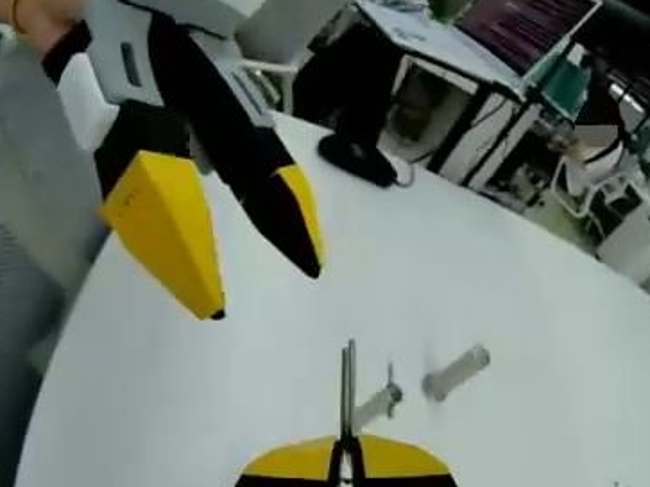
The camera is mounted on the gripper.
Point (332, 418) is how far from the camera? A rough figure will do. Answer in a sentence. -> From the lens, point (332, 418) is about 25 centimetres away.
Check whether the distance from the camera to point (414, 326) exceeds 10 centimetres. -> Yes
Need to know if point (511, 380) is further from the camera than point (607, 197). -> No
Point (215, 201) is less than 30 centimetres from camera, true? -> No
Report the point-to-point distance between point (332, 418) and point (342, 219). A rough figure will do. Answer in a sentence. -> The direct distance between point (332, 418) and point (342, 219) works out to 22 centimetres.
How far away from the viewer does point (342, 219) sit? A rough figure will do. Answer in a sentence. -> Along the camera's viewing axis, point (342, 219) is 41 centimetres out.
